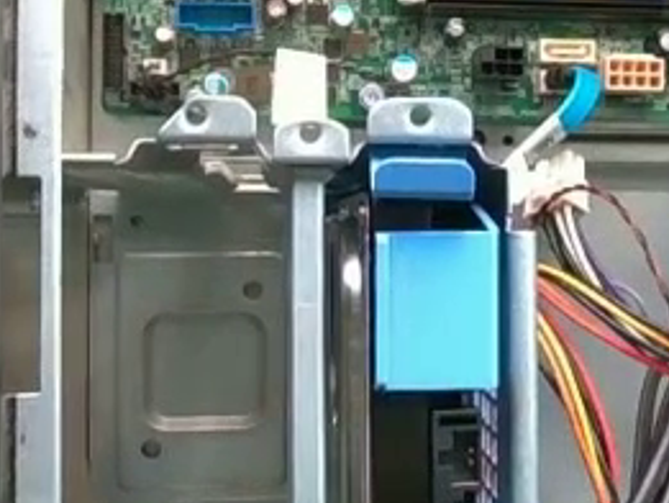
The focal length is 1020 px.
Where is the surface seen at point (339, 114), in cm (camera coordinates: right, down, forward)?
(0.2, -4.1, 30.5)

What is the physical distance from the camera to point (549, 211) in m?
0.306

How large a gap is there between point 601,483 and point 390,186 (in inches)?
4.93

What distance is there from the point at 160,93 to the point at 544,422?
0.507 feet

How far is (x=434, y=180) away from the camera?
16.1cm

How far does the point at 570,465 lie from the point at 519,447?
154 millimetres

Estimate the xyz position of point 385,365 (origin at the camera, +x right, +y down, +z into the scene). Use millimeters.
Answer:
(9, 18, 167)

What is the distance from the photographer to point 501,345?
17.5 cm

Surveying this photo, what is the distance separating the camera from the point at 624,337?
25.6 cm

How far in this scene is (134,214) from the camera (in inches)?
12.55

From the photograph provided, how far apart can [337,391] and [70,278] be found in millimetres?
135

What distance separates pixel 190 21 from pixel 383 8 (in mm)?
57

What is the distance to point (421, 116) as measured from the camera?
0.167 m

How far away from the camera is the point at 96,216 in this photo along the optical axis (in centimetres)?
31.8

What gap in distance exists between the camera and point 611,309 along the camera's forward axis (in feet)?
0.850

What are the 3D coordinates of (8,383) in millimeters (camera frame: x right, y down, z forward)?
(-47, 19, 153)

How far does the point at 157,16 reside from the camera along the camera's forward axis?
0.989ft
